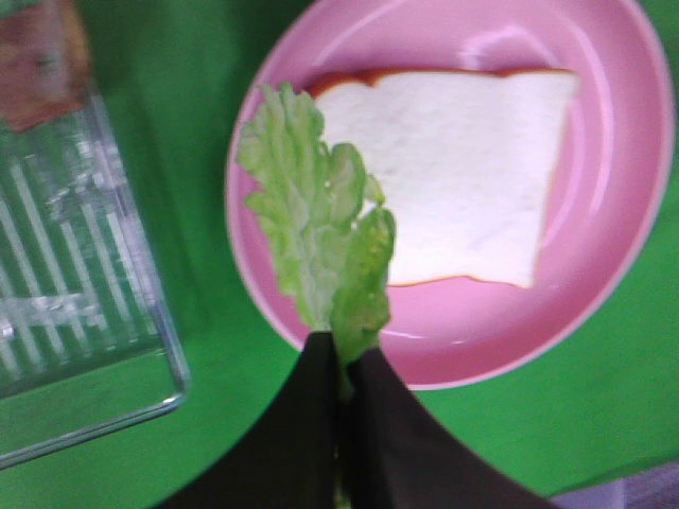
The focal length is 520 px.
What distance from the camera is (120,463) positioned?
0.903 ft

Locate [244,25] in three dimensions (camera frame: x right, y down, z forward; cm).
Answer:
(-4.0, -9.0, 22.9)

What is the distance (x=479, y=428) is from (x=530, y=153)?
0.570 feet

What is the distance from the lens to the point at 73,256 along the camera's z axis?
24.2cm

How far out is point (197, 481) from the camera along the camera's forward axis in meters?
0.065

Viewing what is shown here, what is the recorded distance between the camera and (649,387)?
33.9 cm

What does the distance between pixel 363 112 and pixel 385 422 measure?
0.167 m

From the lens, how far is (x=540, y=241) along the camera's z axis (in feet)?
0.857

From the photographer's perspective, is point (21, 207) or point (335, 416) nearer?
point (335, 416)

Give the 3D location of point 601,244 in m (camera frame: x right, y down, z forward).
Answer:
(0.139, 0.007, 0.277)

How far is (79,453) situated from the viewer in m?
0.269

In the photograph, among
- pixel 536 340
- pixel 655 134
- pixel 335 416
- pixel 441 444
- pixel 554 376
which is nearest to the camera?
pixel 441 444

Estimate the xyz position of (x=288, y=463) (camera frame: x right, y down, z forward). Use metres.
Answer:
(-0.006, 0.030, 0.069)

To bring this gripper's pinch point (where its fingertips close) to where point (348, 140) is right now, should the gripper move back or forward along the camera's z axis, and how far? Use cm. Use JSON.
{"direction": "forward", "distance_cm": 10.8}

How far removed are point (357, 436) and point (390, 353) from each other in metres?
0.189

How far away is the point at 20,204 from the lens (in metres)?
0.232

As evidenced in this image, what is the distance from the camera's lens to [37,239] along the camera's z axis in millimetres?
237

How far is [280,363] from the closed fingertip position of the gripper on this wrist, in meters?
0.166

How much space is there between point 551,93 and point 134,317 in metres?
0.221

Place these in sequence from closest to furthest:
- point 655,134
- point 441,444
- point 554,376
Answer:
point 441,444
point 655,134
point 554,376

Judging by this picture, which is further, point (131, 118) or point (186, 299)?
point (186, 299)

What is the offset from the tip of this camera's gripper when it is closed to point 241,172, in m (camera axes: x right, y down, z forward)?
(-0.040, -0.057, 0.100)

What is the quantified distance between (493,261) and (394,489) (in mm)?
208

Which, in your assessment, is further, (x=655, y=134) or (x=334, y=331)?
(x=655, y=134)

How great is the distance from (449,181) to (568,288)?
0.099m

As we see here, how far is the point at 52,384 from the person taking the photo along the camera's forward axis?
256 mm

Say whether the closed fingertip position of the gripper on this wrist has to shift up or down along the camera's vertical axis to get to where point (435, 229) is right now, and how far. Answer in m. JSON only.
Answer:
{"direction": "up", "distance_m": 0.033}
